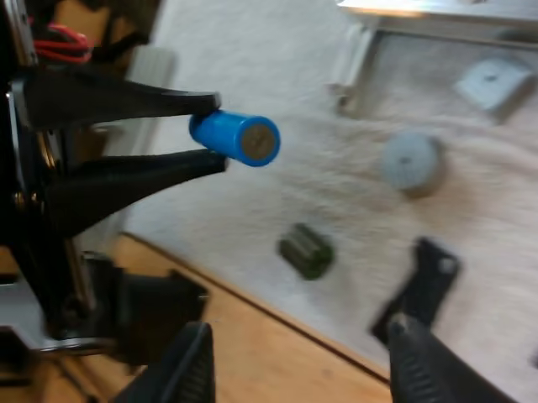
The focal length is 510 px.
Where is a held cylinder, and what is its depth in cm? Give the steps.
Pixel: (237, 138)
Opposite edges: (231, 158), (237, 114)
Apparent span = sqrt((237 - 231)^2 + (158 - 114)^2) = 44 px
Physical span: about 1.7 cm
Distance = focal length * physical span / apparent span = 510 * 1.7 / 44 = 19.7 cm
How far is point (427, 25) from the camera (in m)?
0.424
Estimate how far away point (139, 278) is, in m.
0.554
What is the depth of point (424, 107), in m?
0.454
